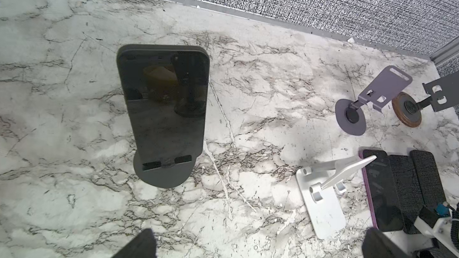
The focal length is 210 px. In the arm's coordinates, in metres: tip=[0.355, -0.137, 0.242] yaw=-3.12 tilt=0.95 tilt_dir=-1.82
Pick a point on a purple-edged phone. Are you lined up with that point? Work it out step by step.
Purple-edged phone: pixel (383, 200)
Spot straight below the gripper: (196, 231)
Gap right in the image ≈ 0.346 m
Gap up in the image ≈ 0.045 m
Image right, in the arm's axes = (cos(yaw), sin(yaw)) = (cos(-3.12), sin(-3.12)) = (-1.000, -0.022)
Image up, in the arm's axes = (-sin(yaw), cos(yaw)) = (0.022, -1.000)
Move = gap right × image right + gap up × image up = 0.346 × (-1.000, -0.022) + 0.045 × (0.022, -1.000) = (-0.345, -0.053) m
Goal = tip + move = (0.355, -0.137) + (-0.345, -0.053) = (0.010, -0.190) m
Length of the move = √((-0.345)² + (-0.053)²) = 0.349 m
Lined up (within 0.02 m)? 0.349 ≥ 0.02, so no
